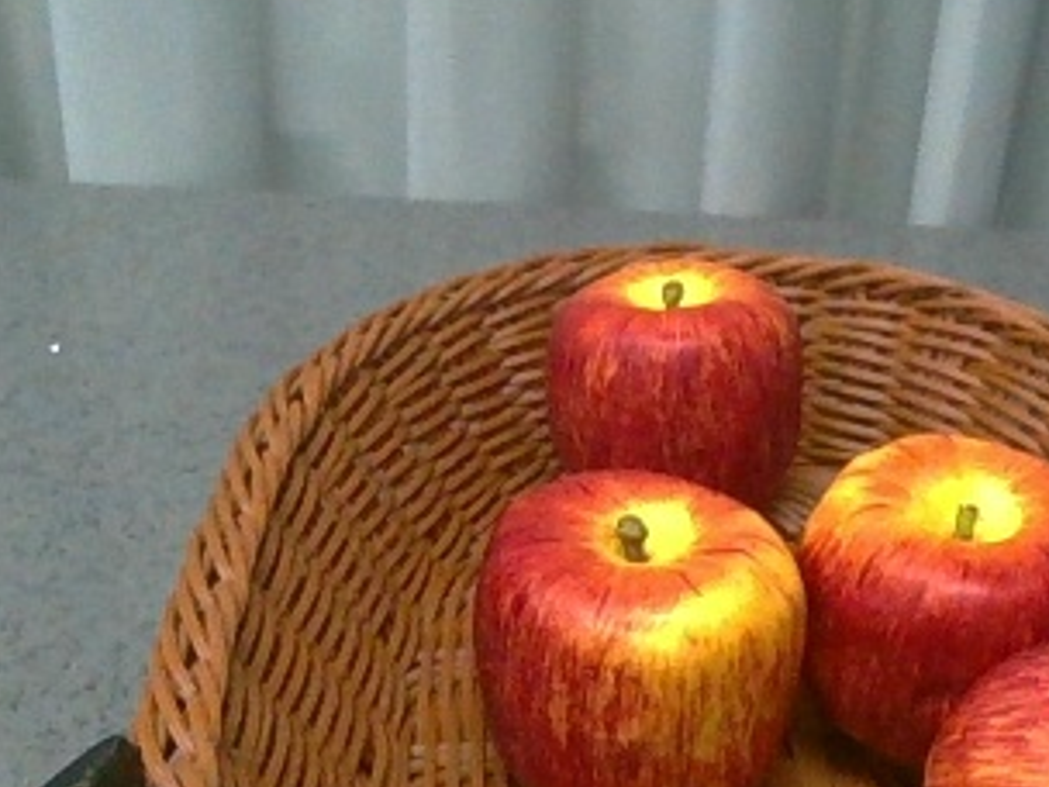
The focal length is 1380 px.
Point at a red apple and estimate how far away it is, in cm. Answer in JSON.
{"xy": [636, 598], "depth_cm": 26.2}
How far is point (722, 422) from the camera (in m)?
0.349
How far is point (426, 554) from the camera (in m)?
0.367
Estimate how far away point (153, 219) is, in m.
0.643
